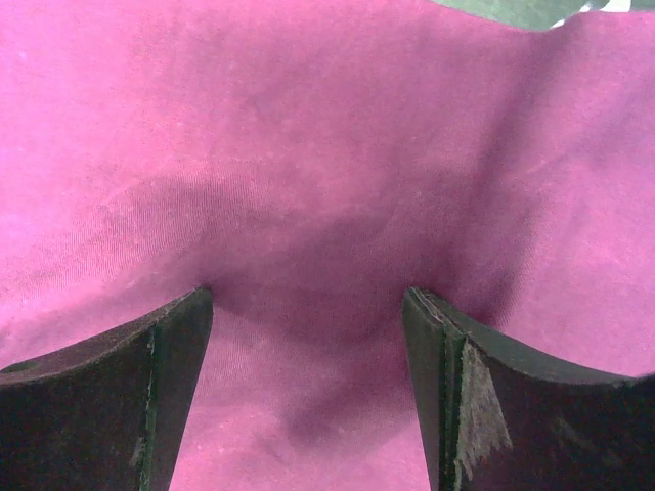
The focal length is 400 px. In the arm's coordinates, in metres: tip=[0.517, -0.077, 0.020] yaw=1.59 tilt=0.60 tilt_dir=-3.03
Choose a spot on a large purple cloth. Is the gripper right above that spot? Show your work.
Large purple cloth: pixel (310, 159)
Going straight down, the gripper lands at: (307, 290)
Offset right in the picture ≈ 0.002 m
Offset up in the picture ≈ 0.049 m
Picture right, in the arm's axes = (cos(yaw), sin(yaw)) = (cos(1.59), sin(1.59)) = (-0.019, 1.000)
Picture up, in the arm's axes = (-sin(yaw), cos(yaw)) = (-1.000, -0.019)
Move = offset right × picture right + offset up × picture up = 0.002 × (-0.019, 1.000) + 0.049 × (-1.000, -0.019) = (-0.049, 0.001) m
New position = tip + move = (0.517, -0.077) + (-0.049, 0.001) = (0.468, -0.076) m
Length of the move = √((-0.049)² + 0.001²) = 0.049 m
Lined up (within 0.02 m)? 0.049 ≥ 0.02, so no
